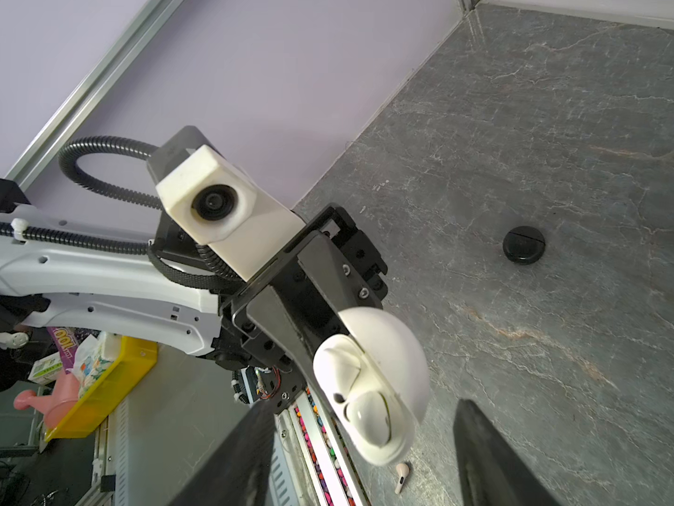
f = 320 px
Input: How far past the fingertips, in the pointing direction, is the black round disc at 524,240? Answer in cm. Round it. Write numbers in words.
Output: thirty centimetres
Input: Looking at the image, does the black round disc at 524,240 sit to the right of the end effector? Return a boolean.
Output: true
